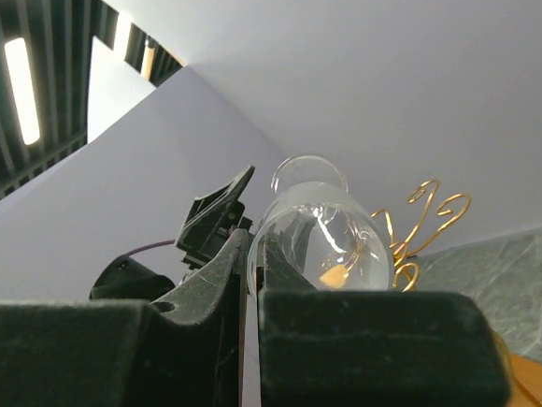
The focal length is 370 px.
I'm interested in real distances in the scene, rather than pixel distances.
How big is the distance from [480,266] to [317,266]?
796mm

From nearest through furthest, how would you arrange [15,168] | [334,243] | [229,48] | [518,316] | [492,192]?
[334,243], [518,316], [492,192], [229,48], [15,168]

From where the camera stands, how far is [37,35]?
247.5 cm

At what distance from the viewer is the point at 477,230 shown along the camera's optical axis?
89.3 cm

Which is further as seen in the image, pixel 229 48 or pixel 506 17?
pixel 229 48

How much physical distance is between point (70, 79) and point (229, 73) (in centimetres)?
258.9

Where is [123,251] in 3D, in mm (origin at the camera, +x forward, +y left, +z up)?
(865, 347, -112)

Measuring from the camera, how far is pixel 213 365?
55 millimetres

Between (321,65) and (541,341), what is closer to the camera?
(541,341)

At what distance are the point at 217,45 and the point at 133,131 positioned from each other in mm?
317

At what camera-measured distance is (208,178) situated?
0.997 metres

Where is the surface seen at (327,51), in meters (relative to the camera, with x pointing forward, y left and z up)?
(0.782, -0.122, 0.326)

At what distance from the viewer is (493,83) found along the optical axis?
632mm

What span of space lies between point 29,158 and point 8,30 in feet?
3.942

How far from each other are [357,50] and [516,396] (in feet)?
2.134

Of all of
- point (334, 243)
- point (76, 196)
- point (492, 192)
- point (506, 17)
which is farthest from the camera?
point (76, 196)

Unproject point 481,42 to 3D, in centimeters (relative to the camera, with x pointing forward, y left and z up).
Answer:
(59.6, -34.9, 26.6)

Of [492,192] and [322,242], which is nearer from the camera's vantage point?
[322,242]

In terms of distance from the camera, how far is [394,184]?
94.8cm

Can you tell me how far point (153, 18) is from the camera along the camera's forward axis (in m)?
1.025

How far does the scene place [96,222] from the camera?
86.3 centimetres

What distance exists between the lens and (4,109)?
2.636 m

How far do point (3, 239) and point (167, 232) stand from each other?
1.137ft
